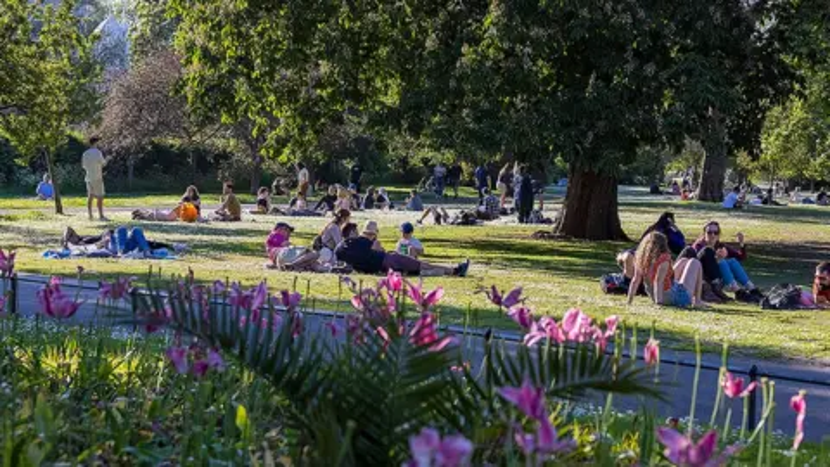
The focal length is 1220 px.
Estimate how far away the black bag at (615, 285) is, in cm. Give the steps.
Edges: (600, 281), (630, 281)
Real span ≈ 39.7 cm
Apparent span = 630 - 600 = 30 px
Distance = focal length · real span / apparent span = 1220 · 39.7 / 30 = 1614.5 cm
